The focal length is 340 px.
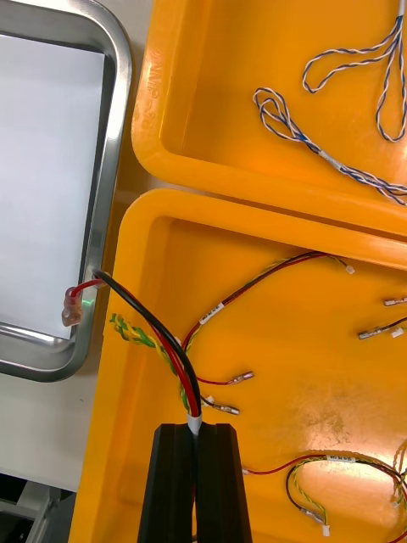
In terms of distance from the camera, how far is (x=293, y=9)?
0.697 ft

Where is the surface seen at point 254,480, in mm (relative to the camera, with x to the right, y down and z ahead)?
(52, 185, 293)

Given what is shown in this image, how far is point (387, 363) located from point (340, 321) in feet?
0.172

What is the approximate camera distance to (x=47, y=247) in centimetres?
25.8

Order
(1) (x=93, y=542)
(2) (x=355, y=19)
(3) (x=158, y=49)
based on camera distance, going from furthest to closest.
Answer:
(1) (x=93, y=542) > (2) (x=355, y=19) > (3) (x=158, y=49)

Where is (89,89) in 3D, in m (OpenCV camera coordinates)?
(-0.074, -0.126, 0.230)

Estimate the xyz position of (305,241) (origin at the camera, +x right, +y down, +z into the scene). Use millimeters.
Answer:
(60, -16, 182)

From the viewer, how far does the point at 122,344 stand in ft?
0.664

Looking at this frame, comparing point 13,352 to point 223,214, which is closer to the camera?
point 223,214

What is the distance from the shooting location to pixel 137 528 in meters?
0.293

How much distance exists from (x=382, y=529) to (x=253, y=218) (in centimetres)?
31.5

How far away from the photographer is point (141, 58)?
227 mm

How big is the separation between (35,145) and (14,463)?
0.948ft

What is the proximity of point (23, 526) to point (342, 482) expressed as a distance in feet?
1.682

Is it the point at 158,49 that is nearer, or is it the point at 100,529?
the point at 158,49

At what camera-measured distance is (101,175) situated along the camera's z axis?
21.6 cm

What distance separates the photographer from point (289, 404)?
0.275 metres

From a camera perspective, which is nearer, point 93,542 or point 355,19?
point 355,19

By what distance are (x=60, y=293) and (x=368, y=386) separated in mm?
258

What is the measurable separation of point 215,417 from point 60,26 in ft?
1.002

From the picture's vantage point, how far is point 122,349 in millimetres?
203

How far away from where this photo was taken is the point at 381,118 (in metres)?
0.223

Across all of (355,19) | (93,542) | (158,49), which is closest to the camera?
(158,49)
